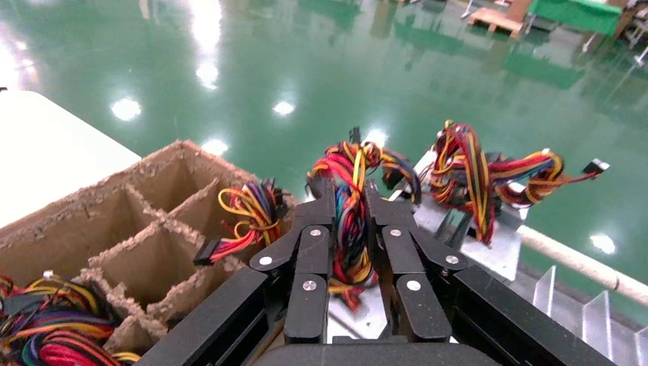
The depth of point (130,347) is 30.3 cm.
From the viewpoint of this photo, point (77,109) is 206.8 cm away.
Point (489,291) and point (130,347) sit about 33.0 cm from each other.
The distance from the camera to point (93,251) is 42.0 cm.
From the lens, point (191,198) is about 42.3 cm away.
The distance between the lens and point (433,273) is 10.4 cm.
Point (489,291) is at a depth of 8.9 cm.
